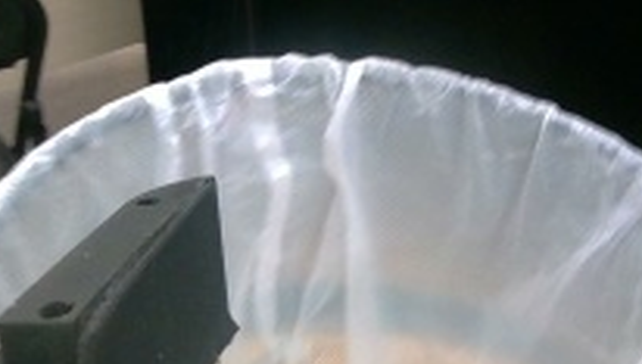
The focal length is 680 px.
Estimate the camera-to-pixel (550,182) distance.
It's roughly 280 millimetres from the lens.

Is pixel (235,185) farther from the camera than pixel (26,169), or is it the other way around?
The farther one is pixel (235,185).

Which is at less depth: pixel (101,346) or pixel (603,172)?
Pixel (101,346) is nearer.

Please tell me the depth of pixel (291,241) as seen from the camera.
Looks like 309 millimetres.

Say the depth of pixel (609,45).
Close to 774 millimetres.

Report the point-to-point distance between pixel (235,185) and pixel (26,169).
The distance is about 88 millimetres.

